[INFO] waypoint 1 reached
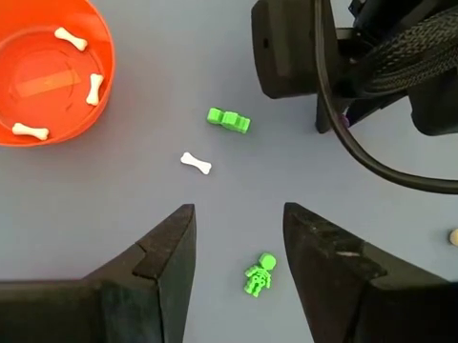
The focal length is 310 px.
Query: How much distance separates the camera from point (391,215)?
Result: 0.290 meters
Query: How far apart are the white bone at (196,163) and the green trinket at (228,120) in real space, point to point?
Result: 0.043 meters
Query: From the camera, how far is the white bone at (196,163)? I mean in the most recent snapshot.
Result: 0.253 meters
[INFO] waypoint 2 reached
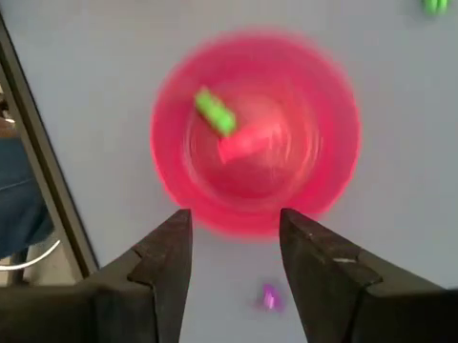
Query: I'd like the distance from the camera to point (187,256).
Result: 0.079 meters
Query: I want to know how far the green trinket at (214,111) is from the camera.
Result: 0.203 meters
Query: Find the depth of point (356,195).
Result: 0.217 meters
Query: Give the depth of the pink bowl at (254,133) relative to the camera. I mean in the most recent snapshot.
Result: 0.217 meters
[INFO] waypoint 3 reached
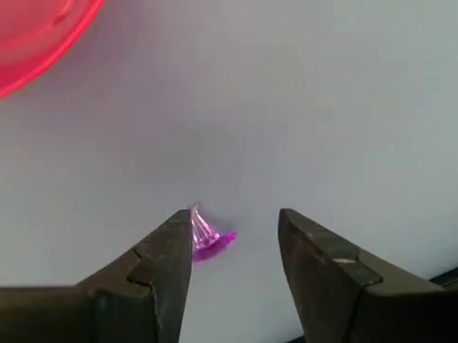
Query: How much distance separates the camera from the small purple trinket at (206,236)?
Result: 0.139 meters
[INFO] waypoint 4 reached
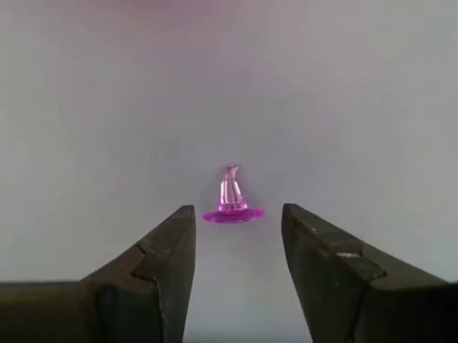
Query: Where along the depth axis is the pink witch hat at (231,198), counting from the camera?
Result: 0.127 meters
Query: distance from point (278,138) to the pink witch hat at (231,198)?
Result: 0.030 meters
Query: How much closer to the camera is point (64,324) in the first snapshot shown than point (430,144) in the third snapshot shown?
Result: 0.116 meters
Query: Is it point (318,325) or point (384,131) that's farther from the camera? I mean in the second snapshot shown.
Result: point (384,131)
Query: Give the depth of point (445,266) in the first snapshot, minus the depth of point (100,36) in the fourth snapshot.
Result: 0.188 meters
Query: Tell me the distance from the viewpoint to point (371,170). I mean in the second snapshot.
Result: 0.216 meters
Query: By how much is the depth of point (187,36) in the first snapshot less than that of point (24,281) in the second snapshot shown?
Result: 0.686 meters
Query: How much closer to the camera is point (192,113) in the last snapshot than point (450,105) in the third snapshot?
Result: 0.028 meters
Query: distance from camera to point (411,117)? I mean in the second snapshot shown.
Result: 0.215 meters
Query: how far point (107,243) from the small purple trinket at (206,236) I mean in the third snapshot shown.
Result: 0.043 meters
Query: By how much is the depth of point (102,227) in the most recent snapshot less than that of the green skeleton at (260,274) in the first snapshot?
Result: 0.115 meters
